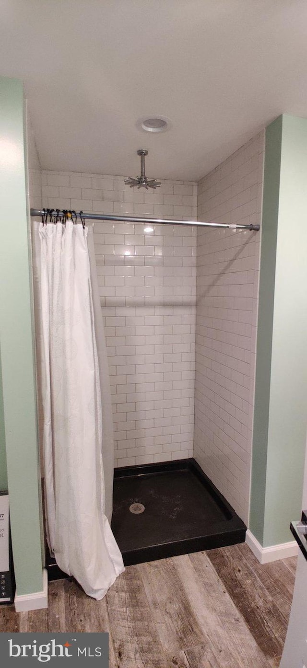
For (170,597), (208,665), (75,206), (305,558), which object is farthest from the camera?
(75,206)

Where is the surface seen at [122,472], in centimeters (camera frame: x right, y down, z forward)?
(-26, 115, 287)

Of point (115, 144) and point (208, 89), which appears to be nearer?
point (208, 89)

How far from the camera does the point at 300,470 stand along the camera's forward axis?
2033mm

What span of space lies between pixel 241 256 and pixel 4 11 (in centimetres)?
159

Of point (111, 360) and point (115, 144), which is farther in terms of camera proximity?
point (111, 360)

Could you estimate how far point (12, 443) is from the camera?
163 centimetres

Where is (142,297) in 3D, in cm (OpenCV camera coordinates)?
(-9, -29, 280)

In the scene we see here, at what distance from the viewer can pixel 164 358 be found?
9.53 ft

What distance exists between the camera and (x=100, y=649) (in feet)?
4.88

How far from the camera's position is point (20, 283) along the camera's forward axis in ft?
5.11

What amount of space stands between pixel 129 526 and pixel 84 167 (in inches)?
98.5

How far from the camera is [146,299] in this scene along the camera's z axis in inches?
111

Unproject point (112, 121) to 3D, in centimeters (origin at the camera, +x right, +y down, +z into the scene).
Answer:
(-21, -111, 180)

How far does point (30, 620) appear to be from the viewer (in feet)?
5.42

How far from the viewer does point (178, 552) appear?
2094mm

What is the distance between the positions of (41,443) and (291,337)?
5.14 feet

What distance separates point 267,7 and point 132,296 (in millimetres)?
1913

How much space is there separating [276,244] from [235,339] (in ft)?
2.28

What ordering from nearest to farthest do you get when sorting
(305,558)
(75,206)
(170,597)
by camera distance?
(305,558) < (170,597) < (75,206)

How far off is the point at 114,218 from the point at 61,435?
3.75ft

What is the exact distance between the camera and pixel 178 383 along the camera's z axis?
2.97 meters

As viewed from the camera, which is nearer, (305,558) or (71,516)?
(305,558)
